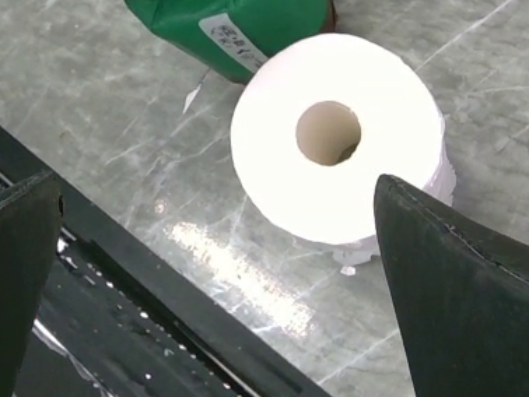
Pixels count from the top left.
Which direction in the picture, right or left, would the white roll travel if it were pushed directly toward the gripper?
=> left
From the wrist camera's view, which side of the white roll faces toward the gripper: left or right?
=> left
